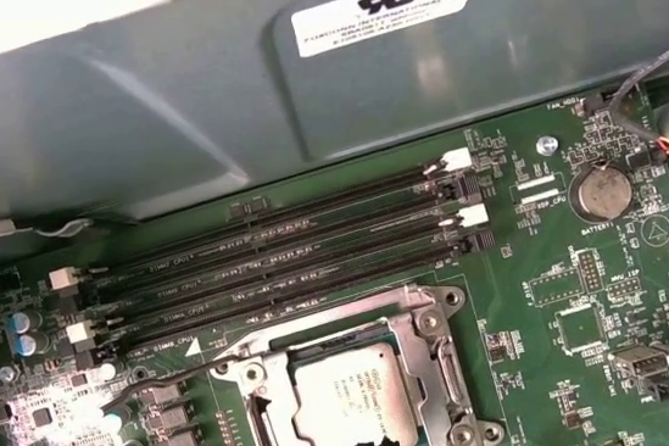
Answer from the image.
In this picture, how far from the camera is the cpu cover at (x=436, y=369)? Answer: 18.2 cm.
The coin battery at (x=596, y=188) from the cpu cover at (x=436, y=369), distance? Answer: 9.1 cm.
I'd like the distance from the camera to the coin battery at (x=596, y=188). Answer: 18.1 cm.
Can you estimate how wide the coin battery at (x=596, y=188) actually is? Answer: 2.3 cm.
